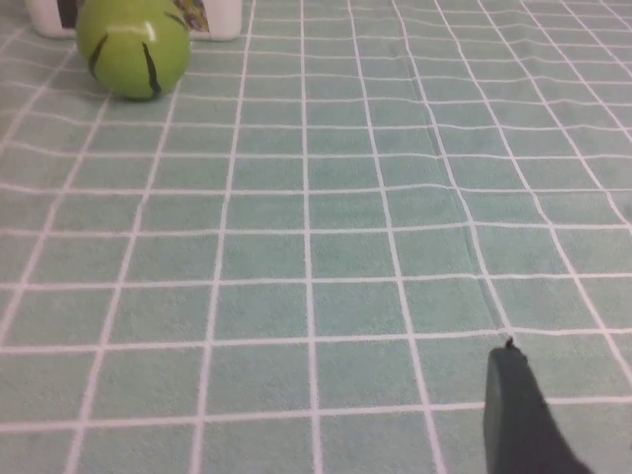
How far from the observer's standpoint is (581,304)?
0.298 m

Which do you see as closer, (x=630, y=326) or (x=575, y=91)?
(x=630, y=326)

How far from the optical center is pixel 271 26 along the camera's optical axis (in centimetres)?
57.0

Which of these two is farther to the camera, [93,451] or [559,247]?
[559,247]

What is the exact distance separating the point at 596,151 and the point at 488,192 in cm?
9.9

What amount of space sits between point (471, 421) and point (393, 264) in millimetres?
100

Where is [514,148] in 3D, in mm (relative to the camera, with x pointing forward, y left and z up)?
(413, -139, 62)

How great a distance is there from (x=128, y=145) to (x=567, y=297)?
294 millimetres

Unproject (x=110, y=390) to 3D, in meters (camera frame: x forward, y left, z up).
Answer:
(0.265, 0.090, -0.067)

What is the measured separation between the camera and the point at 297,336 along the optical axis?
28.5 centimetres

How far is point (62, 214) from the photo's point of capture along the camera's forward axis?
35.6cm

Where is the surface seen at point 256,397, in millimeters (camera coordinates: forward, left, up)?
(260, 26, -70)

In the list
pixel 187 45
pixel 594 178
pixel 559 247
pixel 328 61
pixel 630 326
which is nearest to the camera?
pixel 630 326

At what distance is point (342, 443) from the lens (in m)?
0.243

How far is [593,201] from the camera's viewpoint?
0.366 meters

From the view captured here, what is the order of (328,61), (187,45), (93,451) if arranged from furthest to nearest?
1. (328,61)
2. (187,45)
3. (93,451)

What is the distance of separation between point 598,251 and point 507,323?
3.26 inches

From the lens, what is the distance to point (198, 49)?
0.524 metres

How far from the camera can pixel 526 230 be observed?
343mm

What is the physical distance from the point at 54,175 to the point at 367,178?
0.650 ft

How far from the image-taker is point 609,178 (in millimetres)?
385

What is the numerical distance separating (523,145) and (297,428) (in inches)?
10.59
